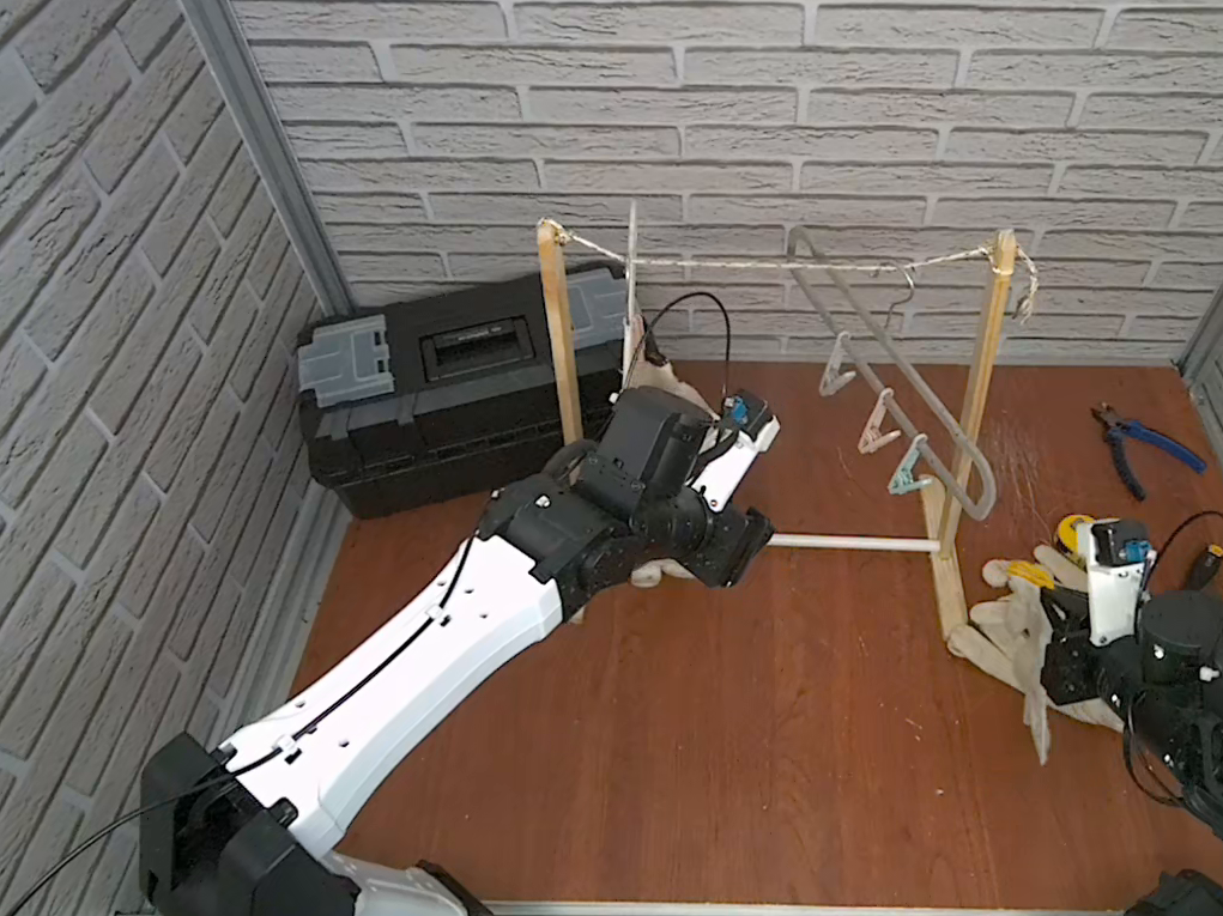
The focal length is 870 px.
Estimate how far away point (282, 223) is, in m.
1.05
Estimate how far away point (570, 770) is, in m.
0.87
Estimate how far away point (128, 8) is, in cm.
77.7
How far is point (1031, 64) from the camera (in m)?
0.94
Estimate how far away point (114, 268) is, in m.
0.76
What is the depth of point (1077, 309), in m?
1.20
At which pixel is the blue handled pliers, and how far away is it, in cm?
(1116, 430), 114.0 cm
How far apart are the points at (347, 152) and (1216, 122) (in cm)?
100.6
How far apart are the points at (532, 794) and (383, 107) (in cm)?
76.5
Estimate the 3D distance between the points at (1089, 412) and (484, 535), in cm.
90.9
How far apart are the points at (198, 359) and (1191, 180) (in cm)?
113.6
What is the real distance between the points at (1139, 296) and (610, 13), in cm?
77.6
